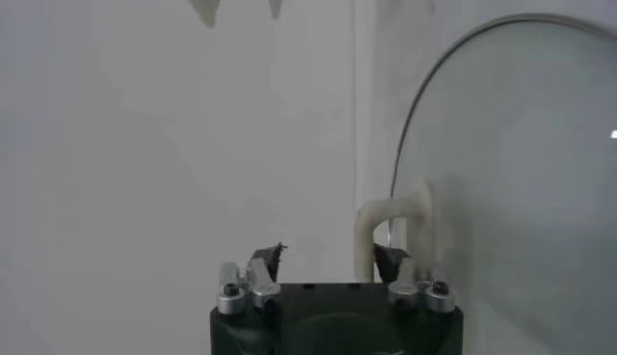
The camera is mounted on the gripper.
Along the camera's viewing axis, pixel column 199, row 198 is 21.5in out.
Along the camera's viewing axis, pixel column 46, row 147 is 20.6in out.
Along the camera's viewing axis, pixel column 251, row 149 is 21.7in out.
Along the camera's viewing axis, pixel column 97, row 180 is 20.9in out.
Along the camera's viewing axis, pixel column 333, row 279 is 22.8in out.
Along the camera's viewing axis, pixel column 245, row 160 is 21.7in out.
